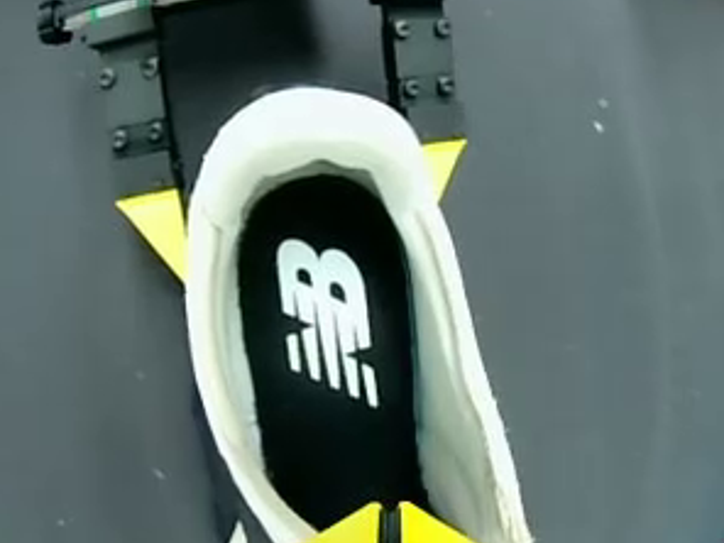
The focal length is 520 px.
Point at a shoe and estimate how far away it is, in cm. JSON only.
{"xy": [348, 399], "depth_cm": 17.8}
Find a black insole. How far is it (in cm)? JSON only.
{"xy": [321, 258], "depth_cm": 17.2}
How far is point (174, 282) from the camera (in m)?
0.198
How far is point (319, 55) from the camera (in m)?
0.204
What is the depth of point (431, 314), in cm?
14.3
